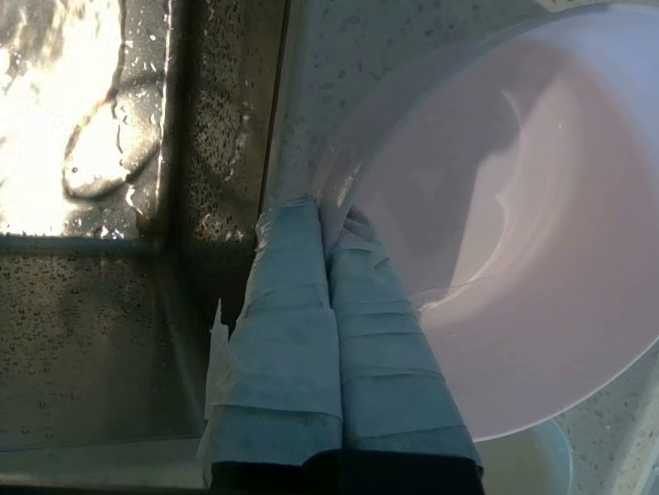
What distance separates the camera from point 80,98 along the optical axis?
0.33 meters

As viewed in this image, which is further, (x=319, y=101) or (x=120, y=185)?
(x=120, y=185)

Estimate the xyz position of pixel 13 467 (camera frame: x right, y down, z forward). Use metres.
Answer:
(-0.125, 0.087, 0.182)

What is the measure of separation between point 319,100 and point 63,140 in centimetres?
24.4

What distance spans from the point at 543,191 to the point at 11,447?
0.24 m

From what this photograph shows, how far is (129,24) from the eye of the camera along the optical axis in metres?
0.33

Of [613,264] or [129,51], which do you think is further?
[129,51]

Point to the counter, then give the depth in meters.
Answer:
[316, 79], 0.170 meters

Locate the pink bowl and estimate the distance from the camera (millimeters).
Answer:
(545, 217), 204 millimeters

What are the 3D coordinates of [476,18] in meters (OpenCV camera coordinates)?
(0.052, -0.082, 0.182)

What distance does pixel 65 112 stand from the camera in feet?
1.07

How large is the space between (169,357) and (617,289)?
21.2cm

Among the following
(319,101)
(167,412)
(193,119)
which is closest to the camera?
(319,101)

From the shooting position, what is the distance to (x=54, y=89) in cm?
31.9

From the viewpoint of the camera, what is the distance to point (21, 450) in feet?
0.62

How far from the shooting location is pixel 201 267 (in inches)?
12.05

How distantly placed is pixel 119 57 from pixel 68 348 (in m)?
0.20

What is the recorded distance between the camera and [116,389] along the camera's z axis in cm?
23.4

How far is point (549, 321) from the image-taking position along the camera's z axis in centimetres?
20.3
